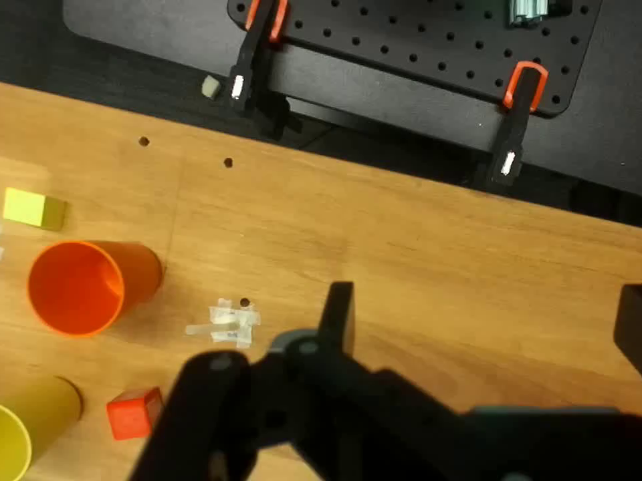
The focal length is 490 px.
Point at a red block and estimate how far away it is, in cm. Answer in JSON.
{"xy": [136, 406], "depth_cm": 44.7}
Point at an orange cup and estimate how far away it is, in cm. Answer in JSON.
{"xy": [93, 278], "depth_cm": 45.1}
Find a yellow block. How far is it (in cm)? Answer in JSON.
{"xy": [34, 209], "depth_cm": 43.2}
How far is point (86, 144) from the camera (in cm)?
45.3
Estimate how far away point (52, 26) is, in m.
1.211
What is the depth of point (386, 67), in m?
0.472
